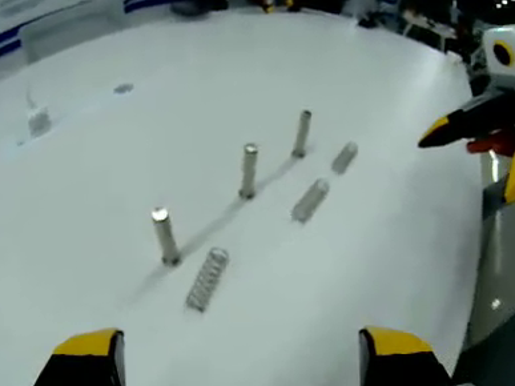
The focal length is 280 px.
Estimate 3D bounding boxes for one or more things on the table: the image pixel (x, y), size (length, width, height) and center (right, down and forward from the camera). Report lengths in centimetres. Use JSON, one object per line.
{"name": "silver metal rod", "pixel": [171, 253], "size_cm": [1.1, 1.1, 5.7], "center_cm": [-6.5, 3.6, 19.6]}
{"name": "silver metal rod", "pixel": [250, 151], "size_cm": [1.3, 0.9, 5.6], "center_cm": [-0.8, -1.5, 25.6]}

